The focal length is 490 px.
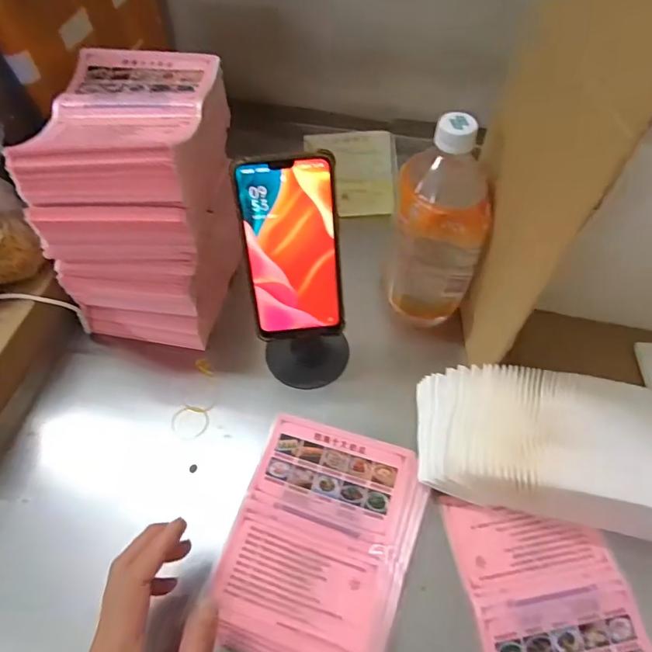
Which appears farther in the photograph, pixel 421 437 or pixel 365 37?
pixel 365 37

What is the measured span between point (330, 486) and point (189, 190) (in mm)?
262

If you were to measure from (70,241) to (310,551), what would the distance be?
316mm

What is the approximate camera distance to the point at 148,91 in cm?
41.7

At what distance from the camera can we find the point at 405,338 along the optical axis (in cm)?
56.1

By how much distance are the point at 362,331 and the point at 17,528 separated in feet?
1.206

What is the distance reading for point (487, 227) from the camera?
422mm

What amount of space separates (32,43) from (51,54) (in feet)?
0.070

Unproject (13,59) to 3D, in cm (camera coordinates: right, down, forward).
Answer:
(-27.6, -23.5, 43.6)

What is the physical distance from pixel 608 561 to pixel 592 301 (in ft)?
0.866

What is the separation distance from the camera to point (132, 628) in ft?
0.947

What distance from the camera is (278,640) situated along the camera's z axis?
0.341m

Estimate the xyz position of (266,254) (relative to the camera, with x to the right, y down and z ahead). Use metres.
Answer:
(-0.048, -0.057, 0.395)

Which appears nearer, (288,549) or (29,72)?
(288,549)

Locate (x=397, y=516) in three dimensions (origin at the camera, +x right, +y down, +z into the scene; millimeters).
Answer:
(58, 153, 396)

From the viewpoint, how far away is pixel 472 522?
16.05 inches

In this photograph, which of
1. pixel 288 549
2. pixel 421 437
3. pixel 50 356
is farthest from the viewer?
pixel 50 356

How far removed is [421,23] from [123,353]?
49.8 centimetres

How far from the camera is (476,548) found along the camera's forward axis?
394 millimetres

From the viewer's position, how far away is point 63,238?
40.2 cm

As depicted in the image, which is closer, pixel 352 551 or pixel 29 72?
pixel 352 551

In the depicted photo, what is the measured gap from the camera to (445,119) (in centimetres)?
38.1

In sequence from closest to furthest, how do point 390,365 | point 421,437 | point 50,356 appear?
point 421,437, point 50,356, point 390,365
